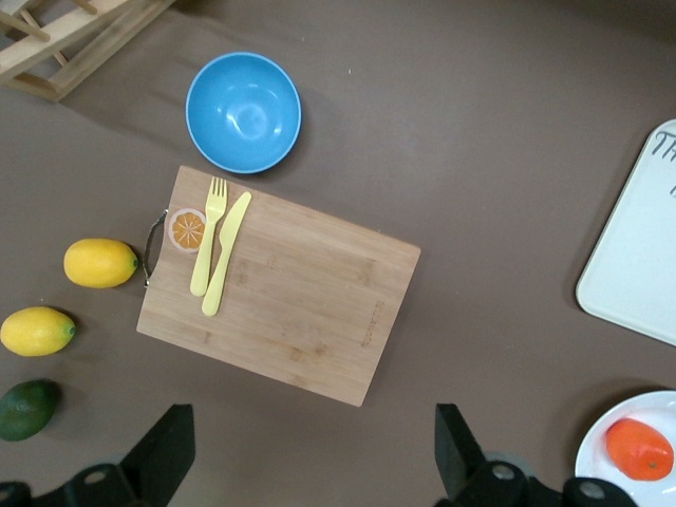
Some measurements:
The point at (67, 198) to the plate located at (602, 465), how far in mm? 837
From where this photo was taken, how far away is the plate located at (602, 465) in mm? 583
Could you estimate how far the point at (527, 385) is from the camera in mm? 573
